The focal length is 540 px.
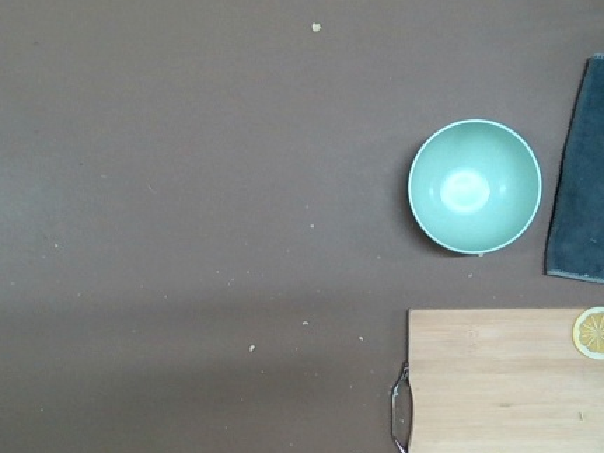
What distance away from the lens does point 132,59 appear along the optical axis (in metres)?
0.622

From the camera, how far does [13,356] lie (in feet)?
2.080

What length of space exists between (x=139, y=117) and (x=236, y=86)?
4.39 inches

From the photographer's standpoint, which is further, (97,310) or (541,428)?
(97,310)

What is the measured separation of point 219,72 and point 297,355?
0.322m

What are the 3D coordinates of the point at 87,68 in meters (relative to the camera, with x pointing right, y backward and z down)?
(-0.232, -0.627, -0.171)

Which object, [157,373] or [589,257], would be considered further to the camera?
[157,373]

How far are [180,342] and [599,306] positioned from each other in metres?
0.469

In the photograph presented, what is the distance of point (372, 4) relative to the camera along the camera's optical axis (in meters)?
0.595

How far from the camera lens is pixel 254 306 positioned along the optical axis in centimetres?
60.6

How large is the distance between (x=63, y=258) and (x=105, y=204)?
78mm

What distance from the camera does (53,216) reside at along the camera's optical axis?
0.630 meters

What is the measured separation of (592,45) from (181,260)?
504mm

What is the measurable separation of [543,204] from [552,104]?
4.24 inches

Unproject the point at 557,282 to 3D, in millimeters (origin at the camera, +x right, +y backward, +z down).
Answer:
(281, -572, 61)

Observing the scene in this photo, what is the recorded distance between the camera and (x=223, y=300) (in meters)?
0.610

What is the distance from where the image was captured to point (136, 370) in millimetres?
619

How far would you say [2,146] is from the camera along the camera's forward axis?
2.088 ft

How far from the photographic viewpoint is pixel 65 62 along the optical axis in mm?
629

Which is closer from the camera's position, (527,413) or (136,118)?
(527,413)

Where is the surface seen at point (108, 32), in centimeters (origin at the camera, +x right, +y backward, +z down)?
(-20.8, -62.5, -20.8)
